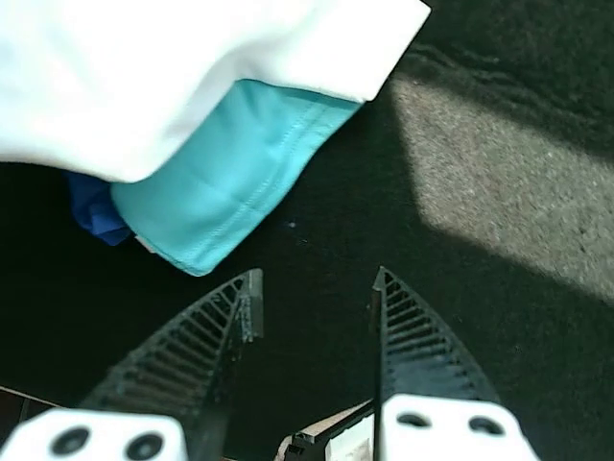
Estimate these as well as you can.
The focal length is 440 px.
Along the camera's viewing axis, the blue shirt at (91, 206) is 22.7 cm out.
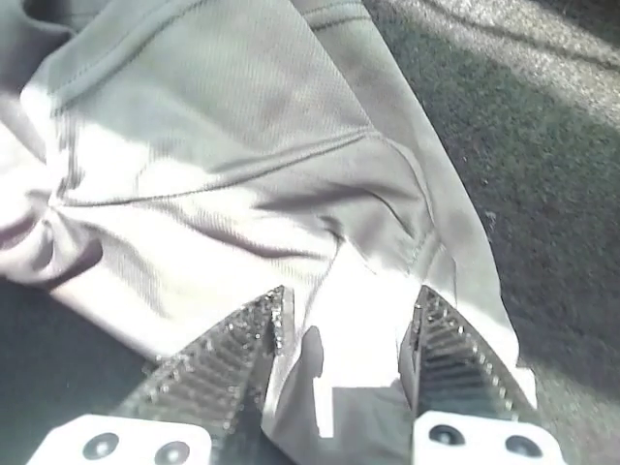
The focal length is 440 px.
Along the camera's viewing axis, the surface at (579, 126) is 19.0 cm out.
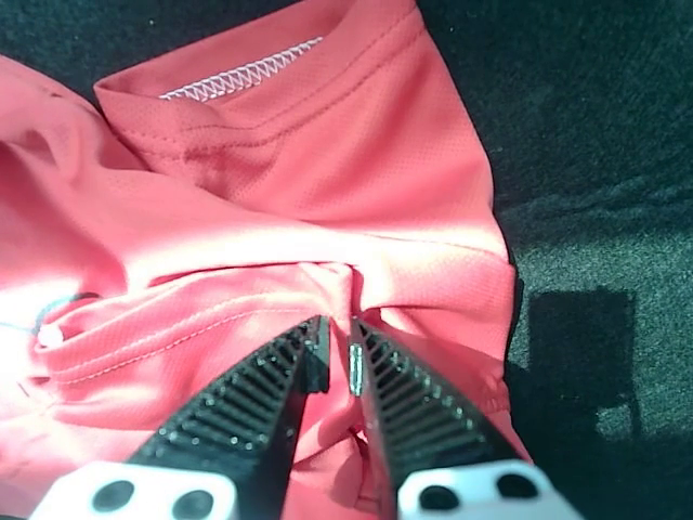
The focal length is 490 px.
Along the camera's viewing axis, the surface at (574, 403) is 19.3 cm out.
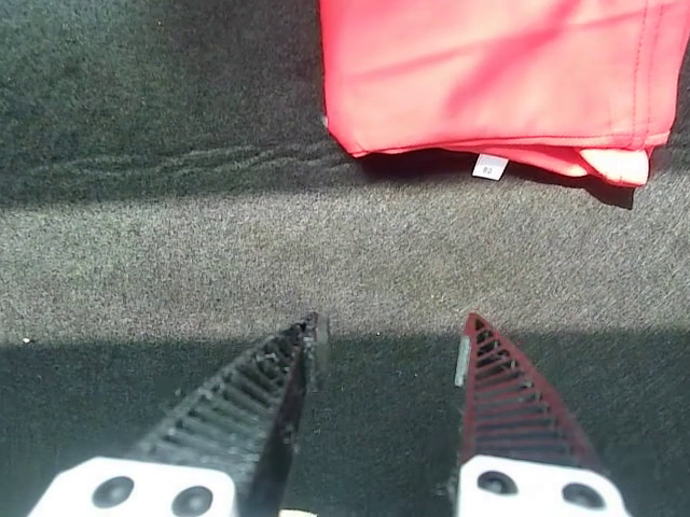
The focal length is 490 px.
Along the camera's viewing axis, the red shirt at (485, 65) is 21.4 cm out.
